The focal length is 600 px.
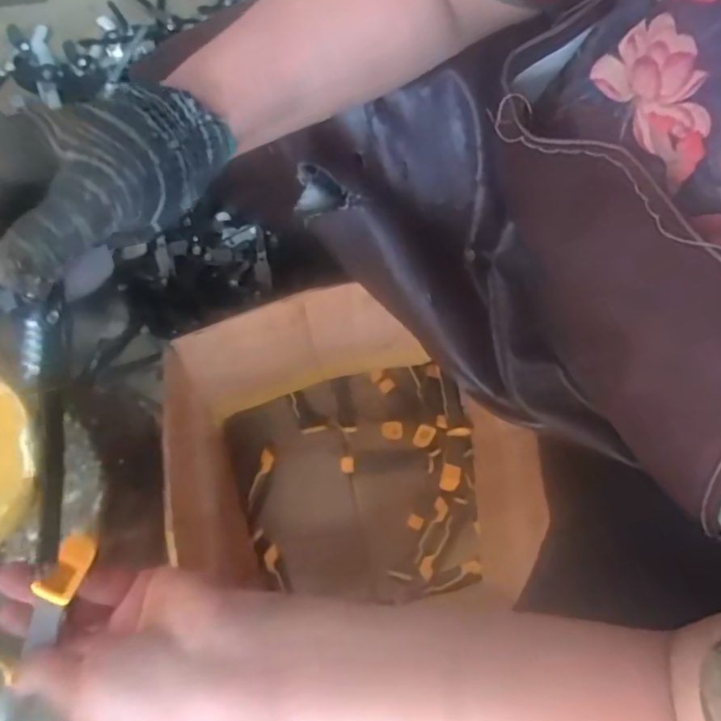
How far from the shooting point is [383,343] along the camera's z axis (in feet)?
2.035

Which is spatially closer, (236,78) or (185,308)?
(236,78)

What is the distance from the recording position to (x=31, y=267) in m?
0.226

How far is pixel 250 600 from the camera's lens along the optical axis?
0.286 metres

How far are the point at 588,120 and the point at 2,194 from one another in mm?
243

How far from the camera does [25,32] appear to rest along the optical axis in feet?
2.591

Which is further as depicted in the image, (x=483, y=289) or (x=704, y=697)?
(x=483, y=289)

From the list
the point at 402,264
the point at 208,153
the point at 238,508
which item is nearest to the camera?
the point at 208,153

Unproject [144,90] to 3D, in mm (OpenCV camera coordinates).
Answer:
(-99, -124, 259)

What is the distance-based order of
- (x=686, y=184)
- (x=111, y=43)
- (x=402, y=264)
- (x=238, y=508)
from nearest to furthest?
(x=686, y=184) → (x=402, y=264) → (x=238, y=508) → (x=111, y=43)

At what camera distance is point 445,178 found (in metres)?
0.417

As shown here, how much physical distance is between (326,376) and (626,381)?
0.388m

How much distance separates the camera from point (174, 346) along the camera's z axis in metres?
0.511

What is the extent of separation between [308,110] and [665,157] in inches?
7.15

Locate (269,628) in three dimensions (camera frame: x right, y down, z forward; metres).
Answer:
(-0.041, 0.119, 0.273)

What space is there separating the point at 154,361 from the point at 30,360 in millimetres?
470

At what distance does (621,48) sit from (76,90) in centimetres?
70.4

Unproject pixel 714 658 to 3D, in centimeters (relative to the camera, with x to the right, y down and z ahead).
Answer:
(13.8, 11.6, 25.3)

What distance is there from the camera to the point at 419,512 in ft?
2.231

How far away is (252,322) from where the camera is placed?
525mm

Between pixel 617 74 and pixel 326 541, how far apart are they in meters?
0.564

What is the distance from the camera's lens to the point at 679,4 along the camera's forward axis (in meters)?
0.202

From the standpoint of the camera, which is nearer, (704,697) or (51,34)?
(704,697)
